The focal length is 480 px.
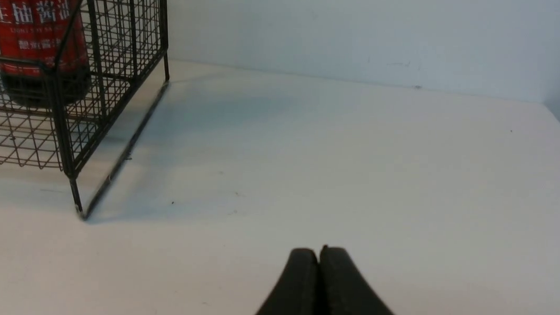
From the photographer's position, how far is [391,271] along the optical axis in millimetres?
318

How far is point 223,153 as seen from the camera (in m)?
0.422

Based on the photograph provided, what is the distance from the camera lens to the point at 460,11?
1.700ft

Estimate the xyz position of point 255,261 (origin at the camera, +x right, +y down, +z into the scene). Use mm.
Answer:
(-16, 69, 316)

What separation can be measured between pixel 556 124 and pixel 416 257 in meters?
0.309

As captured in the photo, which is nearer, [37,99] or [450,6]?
[37,99]

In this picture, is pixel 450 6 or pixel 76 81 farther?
pixel 450 6

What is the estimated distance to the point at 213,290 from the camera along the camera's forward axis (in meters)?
0.294

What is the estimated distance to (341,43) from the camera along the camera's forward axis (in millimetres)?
552

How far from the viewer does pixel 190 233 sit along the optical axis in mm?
335

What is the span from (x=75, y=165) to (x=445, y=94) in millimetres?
423

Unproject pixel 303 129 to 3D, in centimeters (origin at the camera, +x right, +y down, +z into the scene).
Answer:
(2.4, -2.8, 47.1)

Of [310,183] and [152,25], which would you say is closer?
[310,183]

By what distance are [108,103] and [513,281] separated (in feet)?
1.082

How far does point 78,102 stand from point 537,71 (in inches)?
19.33

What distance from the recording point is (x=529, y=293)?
31.0 centimetres

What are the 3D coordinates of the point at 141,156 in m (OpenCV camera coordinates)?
(-0.116, -0.001, 0.409)

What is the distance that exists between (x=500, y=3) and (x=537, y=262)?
0.302 meters

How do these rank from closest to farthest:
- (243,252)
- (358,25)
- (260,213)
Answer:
(243,252) < (260,213) < (358,25)

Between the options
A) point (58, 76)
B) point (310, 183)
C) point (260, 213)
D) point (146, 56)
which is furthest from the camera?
point (146, 56)

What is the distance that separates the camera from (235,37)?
1.838 ft

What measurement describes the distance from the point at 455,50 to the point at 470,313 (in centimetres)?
34.5

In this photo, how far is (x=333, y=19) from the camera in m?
0.537
